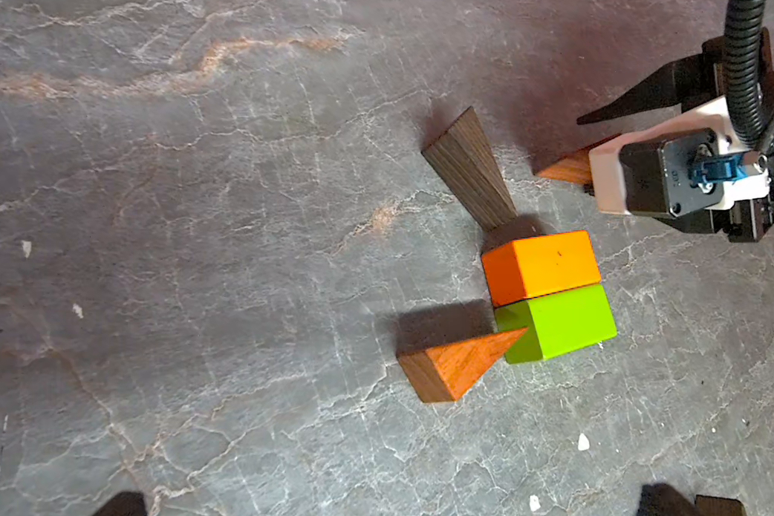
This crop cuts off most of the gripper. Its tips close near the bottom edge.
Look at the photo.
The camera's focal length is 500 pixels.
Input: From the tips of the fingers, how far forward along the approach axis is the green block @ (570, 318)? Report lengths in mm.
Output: Roughly 161 mm.
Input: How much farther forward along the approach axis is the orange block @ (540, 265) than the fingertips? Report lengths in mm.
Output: Roughly 173 mm ahead of the tips.
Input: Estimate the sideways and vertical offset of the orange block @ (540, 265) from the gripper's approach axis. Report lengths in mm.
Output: It's 80 mm to the right and 51 mm down in the gripper's frame.
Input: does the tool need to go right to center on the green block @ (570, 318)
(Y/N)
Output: Y
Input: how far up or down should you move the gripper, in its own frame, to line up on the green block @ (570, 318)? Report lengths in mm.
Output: The up/down offset of the green block @ (570, 318) from the tool axis, in the gripper's frame, is 75 mm down.
